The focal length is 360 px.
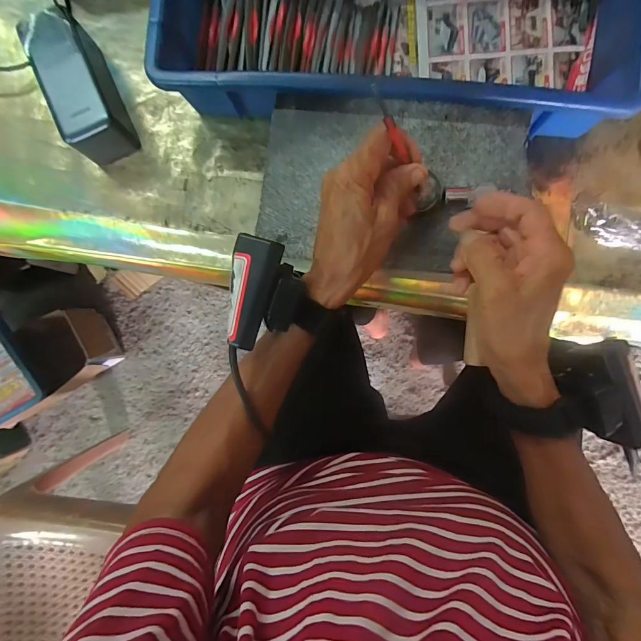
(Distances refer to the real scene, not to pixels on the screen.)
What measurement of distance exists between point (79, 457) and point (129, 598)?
2.173 feet

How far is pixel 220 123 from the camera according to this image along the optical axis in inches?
15.70

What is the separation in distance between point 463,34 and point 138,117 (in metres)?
0.350

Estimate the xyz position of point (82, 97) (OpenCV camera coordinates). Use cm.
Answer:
(-22.4, -21.1, 35.8)

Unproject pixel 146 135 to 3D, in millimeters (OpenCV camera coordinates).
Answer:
(-188, -200, 405)

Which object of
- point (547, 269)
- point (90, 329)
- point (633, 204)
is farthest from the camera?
point (90, 329)

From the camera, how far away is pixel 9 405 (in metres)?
0.817

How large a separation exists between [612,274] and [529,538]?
0.887 feet

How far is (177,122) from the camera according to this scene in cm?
40.1

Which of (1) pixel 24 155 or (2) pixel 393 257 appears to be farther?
(1) pixel 24 155

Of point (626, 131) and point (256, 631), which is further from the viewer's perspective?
point (626, 131)

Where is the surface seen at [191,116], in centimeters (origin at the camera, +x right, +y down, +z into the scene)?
(-13.8, -21.9, 40.1)

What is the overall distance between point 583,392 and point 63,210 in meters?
0.515

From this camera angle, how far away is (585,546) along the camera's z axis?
23.8 cm

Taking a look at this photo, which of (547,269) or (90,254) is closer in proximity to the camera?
(547,269)

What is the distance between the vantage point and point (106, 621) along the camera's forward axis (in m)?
0.171

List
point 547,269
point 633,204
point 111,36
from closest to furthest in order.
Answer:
point 547,269, point 633,204, point 111,36

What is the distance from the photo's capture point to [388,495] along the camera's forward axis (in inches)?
10.98

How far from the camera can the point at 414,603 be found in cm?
18.8

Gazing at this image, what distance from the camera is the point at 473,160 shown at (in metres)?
0.316

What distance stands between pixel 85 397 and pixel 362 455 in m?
0.929

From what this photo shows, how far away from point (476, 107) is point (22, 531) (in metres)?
0.790

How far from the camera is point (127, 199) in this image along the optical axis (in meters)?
0.401
